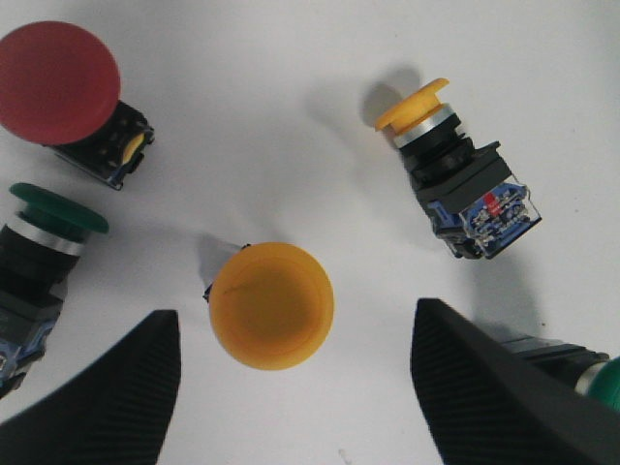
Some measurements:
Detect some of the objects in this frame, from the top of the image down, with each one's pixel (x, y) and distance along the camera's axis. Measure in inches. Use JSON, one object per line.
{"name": "red push button", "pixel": [59, 83], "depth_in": 5.9}
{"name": "green push button", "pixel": [53, 213], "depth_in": 6.9}
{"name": "green push button", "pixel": [604, 387], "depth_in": 6.4}

